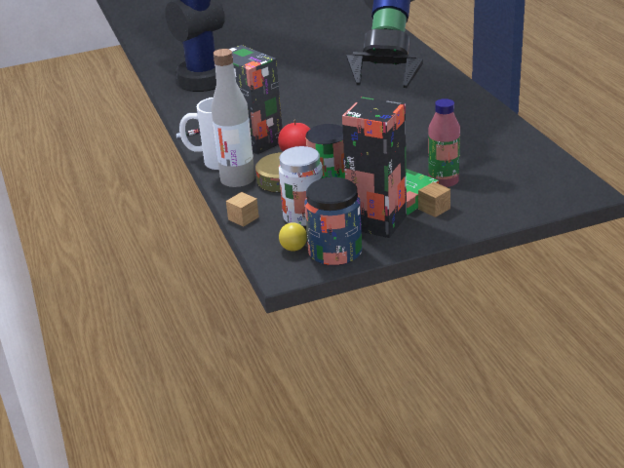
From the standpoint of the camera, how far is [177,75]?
198.1 cm

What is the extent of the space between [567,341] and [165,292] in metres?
1.207

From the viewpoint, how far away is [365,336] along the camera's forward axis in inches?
107.39

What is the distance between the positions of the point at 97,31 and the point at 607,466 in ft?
10.980

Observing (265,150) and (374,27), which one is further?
(265,150)

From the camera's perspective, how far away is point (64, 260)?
10.347 feet

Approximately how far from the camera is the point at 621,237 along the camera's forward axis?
306.6 cm

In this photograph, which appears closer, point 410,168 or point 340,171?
point 340,171

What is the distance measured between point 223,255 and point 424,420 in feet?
3.213

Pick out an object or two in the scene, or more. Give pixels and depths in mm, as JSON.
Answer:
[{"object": "jar", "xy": [333, 221], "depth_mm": 1370}, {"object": "bottle", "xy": [231, 125], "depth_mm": 1571}]

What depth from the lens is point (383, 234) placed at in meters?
1.472

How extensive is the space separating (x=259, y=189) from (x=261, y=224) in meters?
0.112

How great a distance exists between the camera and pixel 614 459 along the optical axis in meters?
2.284

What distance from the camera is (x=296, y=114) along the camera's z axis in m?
1.855

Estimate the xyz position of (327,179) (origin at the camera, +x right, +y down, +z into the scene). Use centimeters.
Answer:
(2.2, -7.9, 141.1)

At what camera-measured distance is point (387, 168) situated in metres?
1.405

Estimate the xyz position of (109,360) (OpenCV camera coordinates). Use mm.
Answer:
(-571, 356, 2711)

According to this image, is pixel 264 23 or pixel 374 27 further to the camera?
pixel 264 23
